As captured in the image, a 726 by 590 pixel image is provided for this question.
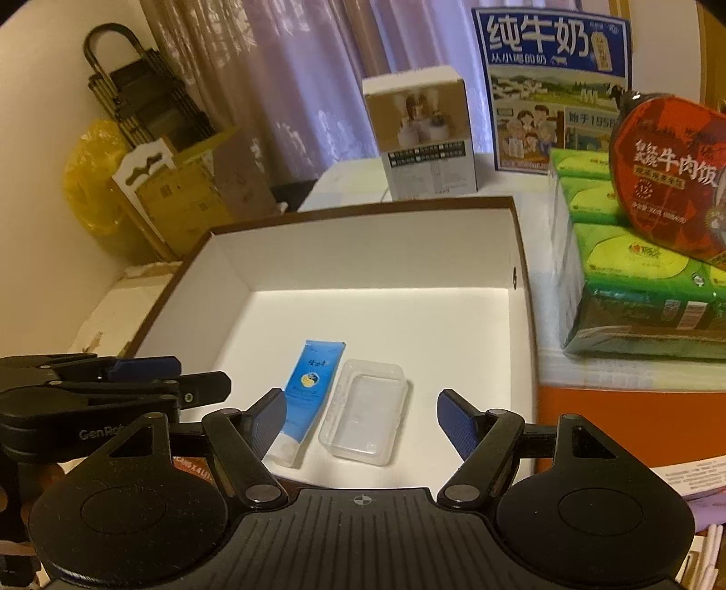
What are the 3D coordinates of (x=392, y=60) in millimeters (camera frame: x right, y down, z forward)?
(117, -997, 1064)

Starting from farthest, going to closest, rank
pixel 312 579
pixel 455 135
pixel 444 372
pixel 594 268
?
pixel 455 135, pixel 444 372, pixel 594 268, pixel 312 579

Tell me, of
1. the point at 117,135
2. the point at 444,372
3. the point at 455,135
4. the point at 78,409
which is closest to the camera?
the point at 78,409

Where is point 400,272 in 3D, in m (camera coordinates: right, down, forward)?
(0.042, -0.045, 0.366)

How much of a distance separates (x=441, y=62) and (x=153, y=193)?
121.7cm

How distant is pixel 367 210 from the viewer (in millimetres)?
312

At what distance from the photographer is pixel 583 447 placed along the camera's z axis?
0.070 meters

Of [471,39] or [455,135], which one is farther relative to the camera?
[471,39]

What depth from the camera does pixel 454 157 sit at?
433mm

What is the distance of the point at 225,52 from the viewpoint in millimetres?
1158

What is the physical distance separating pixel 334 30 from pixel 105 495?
5.058 ft

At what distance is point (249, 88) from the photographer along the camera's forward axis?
1.308 meters

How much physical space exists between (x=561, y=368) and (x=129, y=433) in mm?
319

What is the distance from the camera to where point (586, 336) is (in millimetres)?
243

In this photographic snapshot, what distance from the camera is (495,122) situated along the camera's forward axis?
0.435 m

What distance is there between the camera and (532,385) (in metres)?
0.167

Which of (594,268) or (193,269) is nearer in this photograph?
(594,268)

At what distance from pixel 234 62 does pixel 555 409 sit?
5.790ft

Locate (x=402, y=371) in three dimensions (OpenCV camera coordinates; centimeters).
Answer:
(3.8, 5.6, 32.1)

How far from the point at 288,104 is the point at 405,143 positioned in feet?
4.165

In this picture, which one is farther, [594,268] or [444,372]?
[444,372]

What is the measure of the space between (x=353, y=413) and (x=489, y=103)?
46.7 centimetres

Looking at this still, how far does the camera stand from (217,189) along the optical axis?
95.4cm
